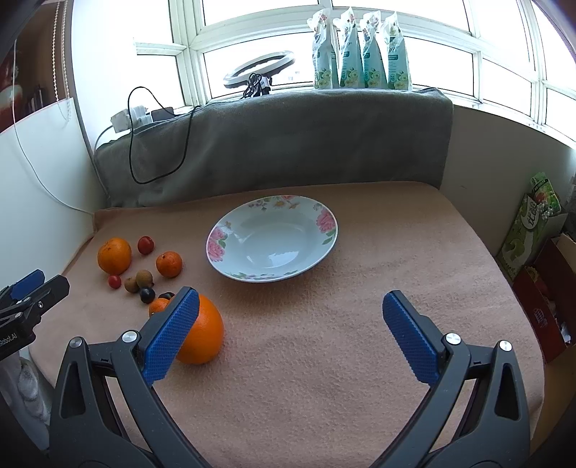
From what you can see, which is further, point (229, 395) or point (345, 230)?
point (345, 230)

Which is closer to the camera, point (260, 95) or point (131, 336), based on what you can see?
point (131, 336)

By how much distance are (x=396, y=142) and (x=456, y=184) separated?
18.8 cm

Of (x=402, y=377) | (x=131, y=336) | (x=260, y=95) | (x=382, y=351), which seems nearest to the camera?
(x=131, y=336)

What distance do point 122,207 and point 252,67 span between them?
62.2 centimetres

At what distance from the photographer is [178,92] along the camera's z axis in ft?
2.86

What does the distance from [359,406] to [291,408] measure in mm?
56

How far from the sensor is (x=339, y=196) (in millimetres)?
383

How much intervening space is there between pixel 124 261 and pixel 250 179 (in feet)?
0.91

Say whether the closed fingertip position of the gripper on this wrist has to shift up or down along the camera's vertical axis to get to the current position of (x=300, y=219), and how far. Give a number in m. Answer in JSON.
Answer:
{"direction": "up", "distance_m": 0.049}

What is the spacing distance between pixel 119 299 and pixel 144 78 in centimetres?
84.7

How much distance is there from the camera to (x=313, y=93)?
31.6 cm

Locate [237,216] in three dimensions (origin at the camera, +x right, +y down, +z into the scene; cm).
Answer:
(-8.2, -1.7, 34.5)

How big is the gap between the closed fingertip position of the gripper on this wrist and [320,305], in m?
0.11

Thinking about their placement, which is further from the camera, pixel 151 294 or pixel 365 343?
pixel 151 294

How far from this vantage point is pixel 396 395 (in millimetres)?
130

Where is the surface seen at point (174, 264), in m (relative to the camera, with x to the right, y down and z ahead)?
(-0.162, 0.053, 0.281)

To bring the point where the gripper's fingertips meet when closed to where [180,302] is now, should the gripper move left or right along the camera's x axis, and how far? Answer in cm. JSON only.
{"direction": "left", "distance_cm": 5.2}

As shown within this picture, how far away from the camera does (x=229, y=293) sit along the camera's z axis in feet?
0.84

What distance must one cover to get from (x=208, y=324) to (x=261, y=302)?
0.08 metres

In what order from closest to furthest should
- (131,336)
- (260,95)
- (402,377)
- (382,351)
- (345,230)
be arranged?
(131,336) < (402,377) < (382,351) < (345,230) < (260,95)

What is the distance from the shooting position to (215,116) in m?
0.34

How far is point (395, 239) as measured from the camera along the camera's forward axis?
286mm

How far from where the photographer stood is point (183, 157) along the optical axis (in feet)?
1.18

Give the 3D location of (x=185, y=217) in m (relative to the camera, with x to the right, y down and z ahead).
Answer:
(-0.207, -0.020, 0.411)

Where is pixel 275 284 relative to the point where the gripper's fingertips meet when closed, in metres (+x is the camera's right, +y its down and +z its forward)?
(-0.017, 0.031, 0.129)

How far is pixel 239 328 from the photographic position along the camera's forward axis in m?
0.21
